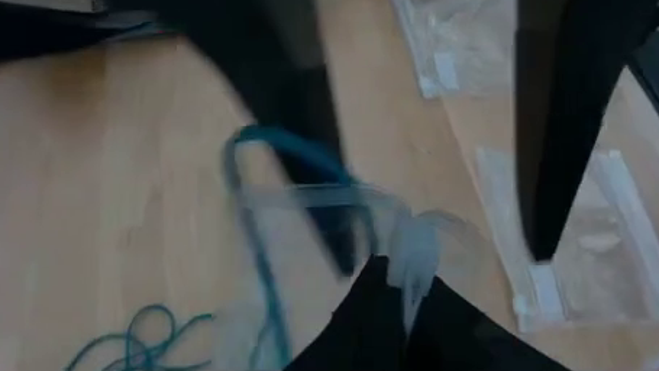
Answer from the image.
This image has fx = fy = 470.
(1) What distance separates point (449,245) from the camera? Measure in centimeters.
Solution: About 37.3 cm
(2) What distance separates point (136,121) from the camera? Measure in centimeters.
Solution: About 39.6 cm
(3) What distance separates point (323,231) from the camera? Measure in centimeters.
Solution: About 11.0 cm
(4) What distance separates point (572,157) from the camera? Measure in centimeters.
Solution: About 9.5 cm
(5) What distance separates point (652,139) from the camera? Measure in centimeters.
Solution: About 46.3 cm
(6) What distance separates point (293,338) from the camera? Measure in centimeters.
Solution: About 32.2 cm
